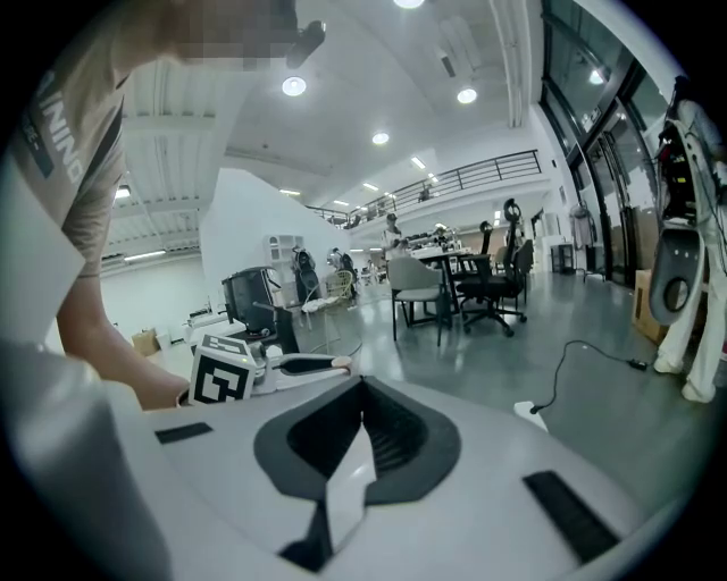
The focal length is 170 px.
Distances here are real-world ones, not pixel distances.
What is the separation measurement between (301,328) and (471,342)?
230.0cm

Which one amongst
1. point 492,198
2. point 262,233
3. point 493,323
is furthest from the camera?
point 492,198

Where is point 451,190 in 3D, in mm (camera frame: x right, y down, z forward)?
(2893, -3330, 4852)

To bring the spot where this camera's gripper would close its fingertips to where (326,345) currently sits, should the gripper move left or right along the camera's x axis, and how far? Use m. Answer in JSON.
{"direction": "left", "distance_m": 0.416}

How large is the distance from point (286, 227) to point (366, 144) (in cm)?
421.6

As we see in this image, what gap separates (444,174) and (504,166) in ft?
6.304

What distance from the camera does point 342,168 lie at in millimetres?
6039

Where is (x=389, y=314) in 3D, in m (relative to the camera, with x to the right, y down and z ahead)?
(0.375, 0.375, 2.562)

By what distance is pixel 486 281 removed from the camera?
49.29 inches

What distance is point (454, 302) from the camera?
1949mm

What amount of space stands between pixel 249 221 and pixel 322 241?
6.632 feet

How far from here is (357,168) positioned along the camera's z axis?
6114 millimetres

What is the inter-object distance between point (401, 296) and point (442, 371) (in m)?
0.704

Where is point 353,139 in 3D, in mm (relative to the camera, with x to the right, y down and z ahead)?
(-349, -5075, 4632)

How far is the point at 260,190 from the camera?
10.807 feet

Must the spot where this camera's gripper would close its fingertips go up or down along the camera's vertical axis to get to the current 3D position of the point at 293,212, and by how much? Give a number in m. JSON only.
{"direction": "up", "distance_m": 2.046}

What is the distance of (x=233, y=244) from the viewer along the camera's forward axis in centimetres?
279.0

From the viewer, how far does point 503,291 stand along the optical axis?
1.253 metres

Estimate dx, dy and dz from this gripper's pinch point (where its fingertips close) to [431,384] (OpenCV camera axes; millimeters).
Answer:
(425, 537, 850)

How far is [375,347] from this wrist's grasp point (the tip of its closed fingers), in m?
1.583

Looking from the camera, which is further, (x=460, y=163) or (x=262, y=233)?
(x=460, y=163)

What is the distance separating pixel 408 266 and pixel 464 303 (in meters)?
1.517

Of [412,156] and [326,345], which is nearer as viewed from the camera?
[326,345]

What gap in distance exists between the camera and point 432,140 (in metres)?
4.624

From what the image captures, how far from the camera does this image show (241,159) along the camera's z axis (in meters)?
4.114

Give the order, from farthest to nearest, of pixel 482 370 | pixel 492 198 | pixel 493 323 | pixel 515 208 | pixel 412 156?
1. pixel 412 156
2. pixel 492 198
3. pixel 493 323
4. pixel 515 208
5. pixel 482 370

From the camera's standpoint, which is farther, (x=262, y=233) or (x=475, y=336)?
(x=262, y=233)
